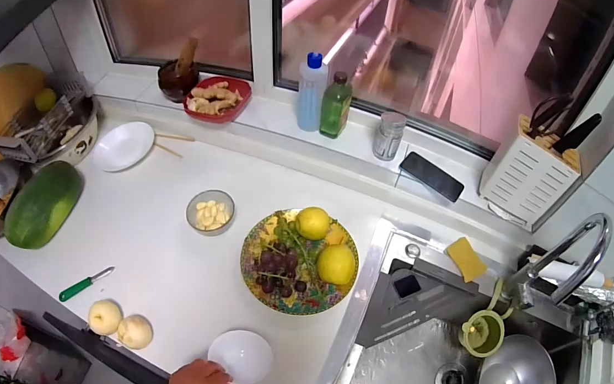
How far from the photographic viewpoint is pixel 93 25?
968 millimetres

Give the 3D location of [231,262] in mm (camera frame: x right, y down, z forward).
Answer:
(-165, 151, 712)

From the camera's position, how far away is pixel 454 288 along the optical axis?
0.745 m

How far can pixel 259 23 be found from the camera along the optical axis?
77.4 centimetres

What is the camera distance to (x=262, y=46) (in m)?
0.824

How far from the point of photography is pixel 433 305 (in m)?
0.725

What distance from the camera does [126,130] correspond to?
96.0cm

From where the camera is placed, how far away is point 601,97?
475 mm

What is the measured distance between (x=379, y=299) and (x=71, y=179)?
90.6 centimetres

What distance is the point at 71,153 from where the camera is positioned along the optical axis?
2.915 feet

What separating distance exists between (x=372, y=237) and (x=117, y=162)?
2.540ft

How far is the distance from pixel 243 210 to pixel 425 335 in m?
0.625

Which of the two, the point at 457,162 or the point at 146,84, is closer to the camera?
the point at 457,162

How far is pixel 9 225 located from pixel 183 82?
25.20 inches

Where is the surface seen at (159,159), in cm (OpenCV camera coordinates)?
(-43.2, -11.1, 94.1)

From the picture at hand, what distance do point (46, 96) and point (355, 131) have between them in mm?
1076

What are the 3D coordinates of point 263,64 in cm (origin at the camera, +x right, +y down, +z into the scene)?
(-11.2, -34.7, 86.5)

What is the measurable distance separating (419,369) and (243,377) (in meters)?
0.537

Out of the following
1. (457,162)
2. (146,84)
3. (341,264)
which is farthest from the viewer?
(146,84)

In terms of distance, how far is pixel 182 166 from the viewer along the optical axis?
911mm

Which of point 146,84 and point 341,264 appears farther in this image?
point 146,84

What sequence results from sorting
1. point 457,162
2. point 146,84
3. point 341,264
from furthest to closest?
point 146,84 > point 457,162 > point 341,264
